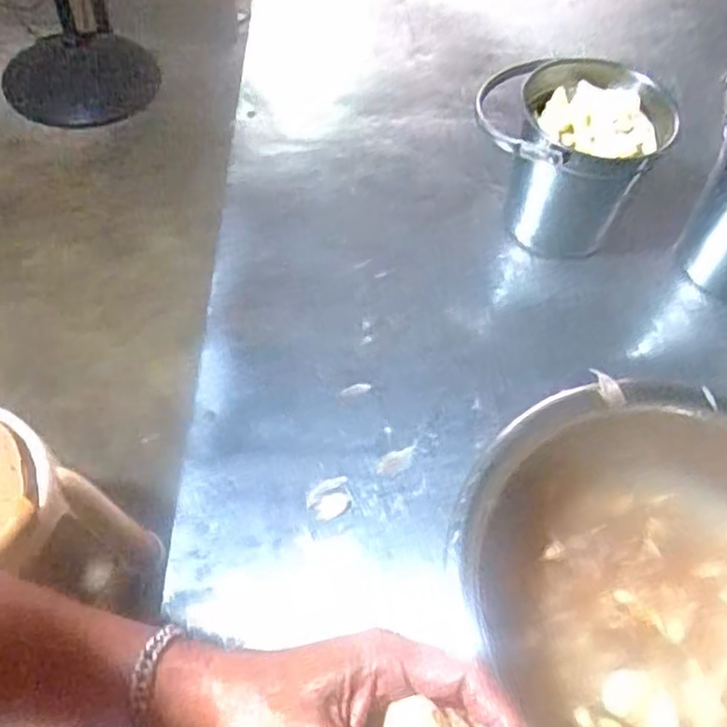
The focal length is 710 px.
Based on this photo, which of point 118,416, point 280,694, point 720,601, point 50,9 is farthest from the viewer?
point 50,9

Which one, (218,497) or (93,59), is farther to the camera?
(93,59)

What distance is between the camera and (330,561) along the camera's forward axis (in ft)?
1.70

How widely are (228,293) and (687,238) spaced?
432mm

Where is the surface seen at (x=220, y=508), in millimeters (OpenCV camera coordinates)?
(-106, 108, 530)

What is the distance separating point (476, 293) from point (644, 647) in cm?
32.6

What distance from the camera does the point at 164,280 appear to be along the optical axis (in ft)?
5.28

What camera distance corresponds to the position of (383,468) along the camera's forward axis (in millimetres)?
552

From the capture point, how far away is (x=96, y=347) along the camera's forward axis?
60.77 inches

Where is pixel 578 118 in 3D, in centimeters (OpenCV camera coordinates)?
(18.9, -21.6, 62.6)

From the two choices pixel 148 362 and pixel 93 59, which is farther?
pixel 93 59

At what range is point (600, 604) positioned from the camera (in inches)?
18.65

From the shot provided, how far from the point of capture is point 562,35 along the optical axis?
35.70 inches

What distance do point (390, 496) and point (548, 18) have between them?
0.71 metres

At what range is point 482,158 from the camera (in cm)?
75.1

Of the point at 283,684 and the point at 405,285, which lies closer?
the point at 283,684

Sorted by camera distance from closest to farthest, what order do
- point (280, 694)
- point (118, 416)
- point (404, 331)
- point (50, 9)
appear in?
1. point (280, 694)
2. point (404, 331)
3. point (118, 416)
4. point (50, 9)

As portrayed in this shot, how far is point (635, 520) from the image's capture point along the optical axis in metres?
0.51

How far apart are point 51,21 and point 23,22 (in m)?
0.08

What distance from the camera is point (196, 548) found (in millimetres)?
512

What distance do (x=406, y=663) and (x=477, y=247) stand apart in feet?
1.51

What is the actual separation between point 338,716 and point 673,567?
0.971ft

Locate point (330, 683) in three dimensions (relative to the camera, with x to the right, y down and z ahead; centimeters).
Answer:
(-1.4, 13.5, 30.1)
